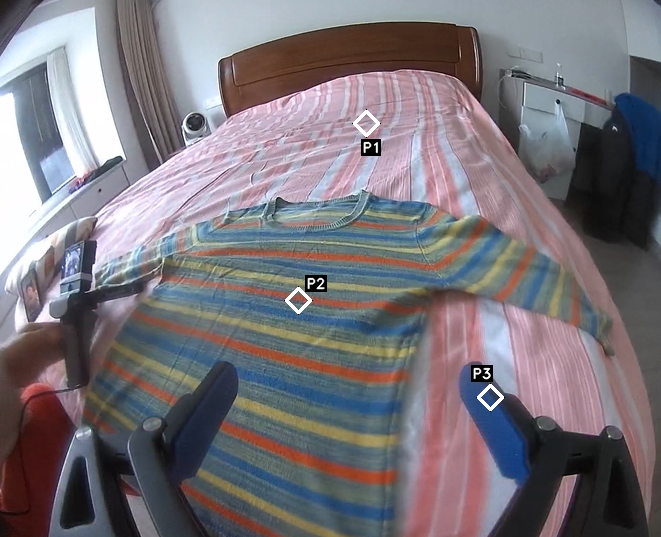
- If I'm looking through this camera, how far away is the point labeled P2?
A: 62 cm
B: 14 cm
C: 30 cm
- C
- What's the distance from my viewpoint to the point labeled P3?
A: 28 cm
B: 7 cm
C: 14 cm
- B
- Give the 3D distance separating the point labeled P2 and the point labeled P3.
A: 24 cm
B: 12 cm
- A
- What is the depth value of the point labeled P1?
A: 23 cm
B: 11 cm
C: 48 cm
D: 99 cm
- D
